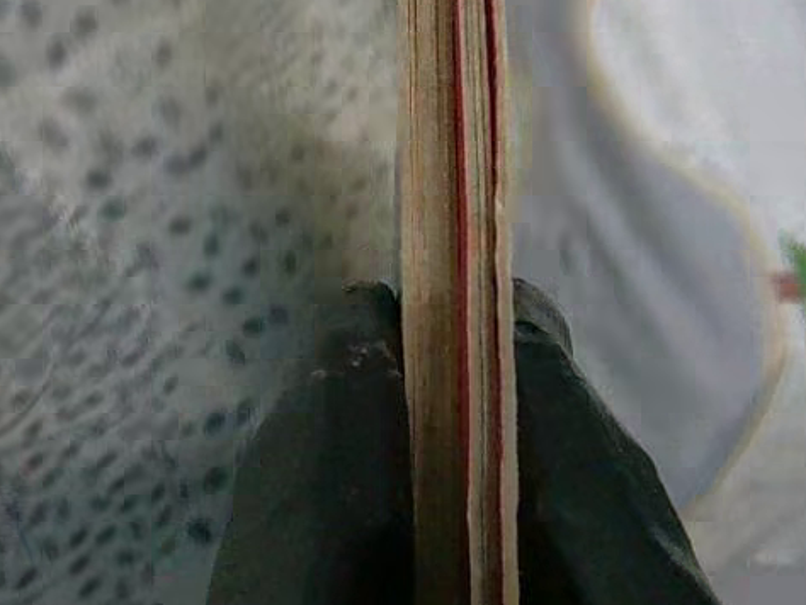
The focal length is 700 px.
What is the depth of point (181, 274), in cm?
18.5
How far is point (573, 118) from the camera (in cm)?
28.1
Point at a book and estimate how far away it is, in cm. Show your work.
Pixel: (454, 82)
Edge pixels: (401, 277), (508, 276)
Size in the image = √((508 - 401)² + (277 - 276)²) = 107 px
Actual size ≈ 1.1 cm
Distance from the camera = focal length × actual size / size in the image = 700 × 1.1 / 107 = 7.2 cm
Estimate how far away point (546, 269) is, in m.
0.281
